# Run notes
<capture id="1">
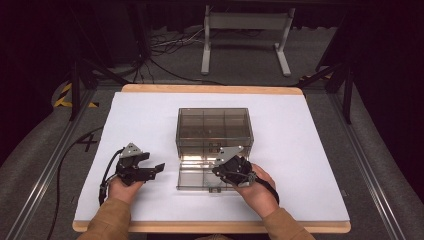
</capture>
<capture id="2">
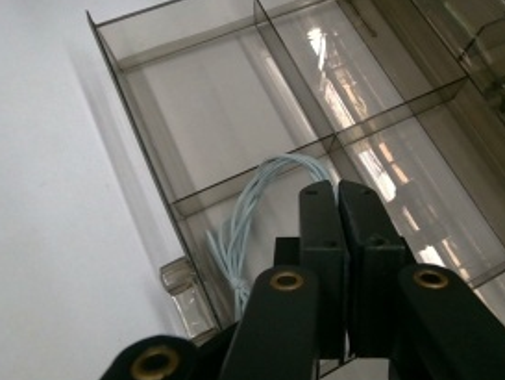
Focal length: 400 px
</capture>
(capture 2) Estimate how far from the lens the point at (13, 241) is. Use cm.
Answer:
about 15.7 centimeters
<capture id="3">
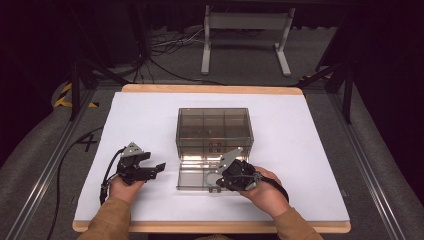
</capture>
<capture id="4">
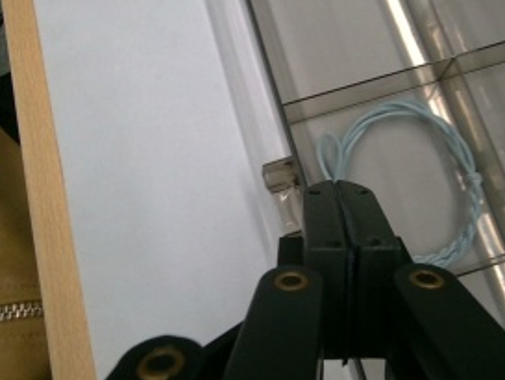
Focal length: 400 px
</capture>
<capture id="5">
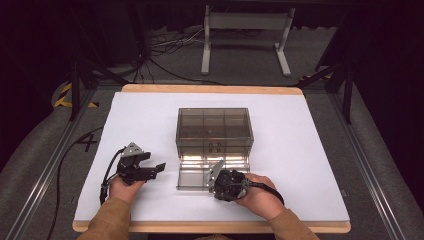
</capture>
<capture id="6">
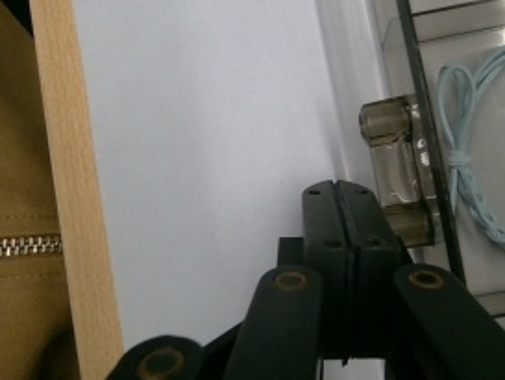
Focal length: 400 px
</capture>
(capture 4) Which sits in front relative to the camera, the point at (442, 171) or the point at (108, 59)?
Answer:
the point at (442, 171)
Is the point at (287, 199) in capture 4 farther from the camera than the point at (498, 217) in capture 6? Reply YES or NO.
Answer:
YES
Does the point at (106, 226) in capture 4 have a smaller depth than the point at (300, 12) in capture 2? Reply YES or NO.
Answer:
YES
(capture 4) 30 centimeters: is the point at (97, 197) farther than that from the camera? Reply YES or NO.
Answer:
NO
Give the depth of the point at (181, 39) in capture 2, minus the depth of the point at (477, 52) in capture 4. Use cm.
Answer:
3.3 centimeters
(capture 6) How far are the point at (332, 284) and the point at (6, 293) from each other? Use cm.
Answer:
about 13.7 centimeters
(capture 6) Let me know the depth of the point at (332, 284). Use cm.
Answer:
about 6.9 centimeters
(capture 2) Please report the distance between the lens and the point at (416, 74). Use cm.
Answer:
about 17.7 centimeters
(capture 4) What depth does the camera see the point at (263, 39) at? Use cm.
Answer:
about 16.7 centimeters
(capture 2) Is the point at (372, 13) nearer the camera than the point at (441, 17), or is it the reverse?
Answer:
the point at (441, 17)
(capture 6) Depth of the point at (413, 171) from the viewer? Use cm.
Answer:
about 9.3 centimeters
